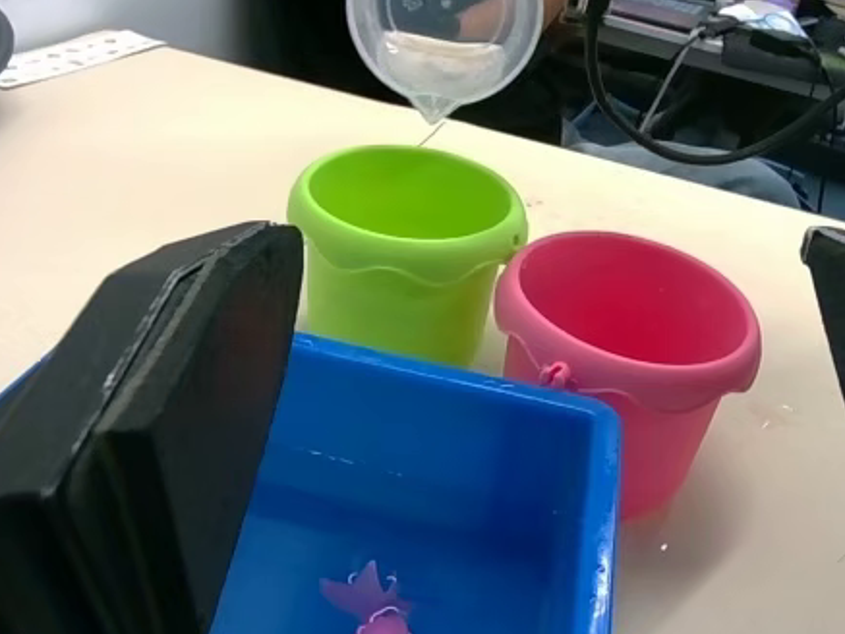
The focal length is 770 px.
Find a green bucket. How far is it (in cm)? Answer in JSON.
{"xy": [451, 215], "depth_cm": 39.8}
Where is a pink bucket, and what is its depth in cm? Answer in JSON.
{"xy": [623, 321], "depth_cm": 36.6}
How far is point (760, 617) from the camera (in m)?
0.29
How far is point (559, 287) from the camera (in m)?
0.35
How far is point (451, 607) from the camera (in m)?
0.26
